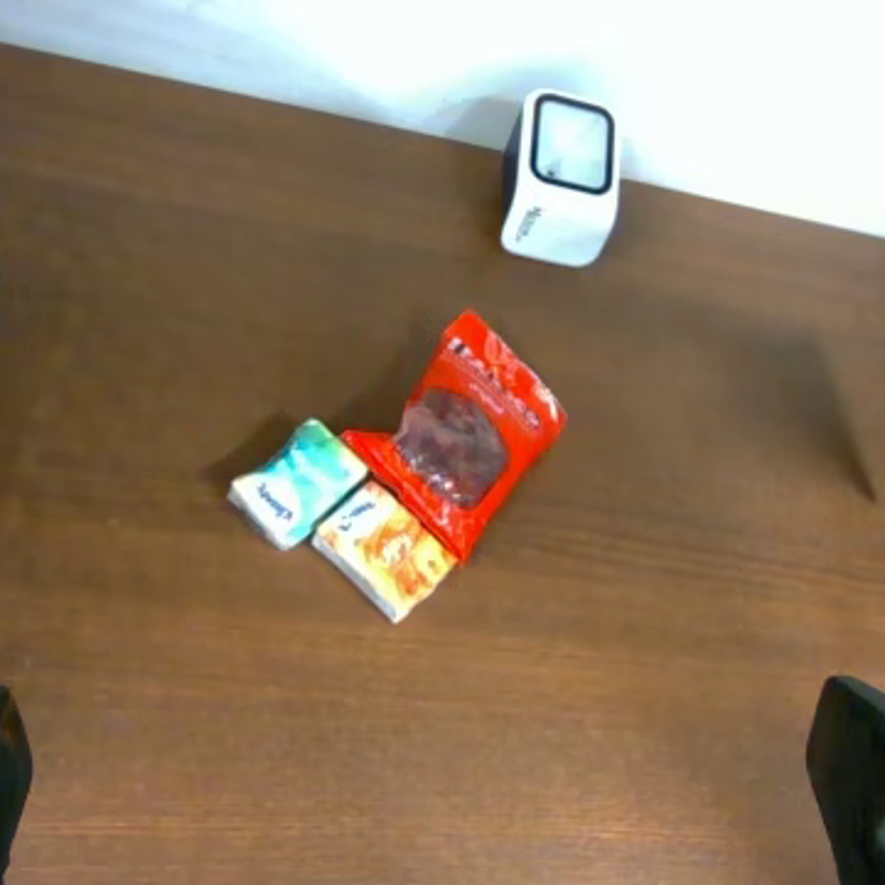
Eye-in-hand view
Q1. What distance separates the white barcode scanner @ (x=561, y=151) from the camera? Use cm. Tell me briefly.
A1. From the lens, the white barcode scanner @ (x=561, y=151) is about 65.7 centimetres away.

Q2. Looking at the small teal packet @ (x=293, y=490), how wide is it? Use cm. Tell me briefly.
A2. In reality, the small teal packet @ (x=293, y=490) is 4.7 centimetres wide.

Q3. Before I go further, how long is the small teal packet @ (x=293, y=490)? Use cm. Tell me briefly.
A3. The overall length of the small teal packet @ (x=293, y=490) works out to 7.2 centimetres.

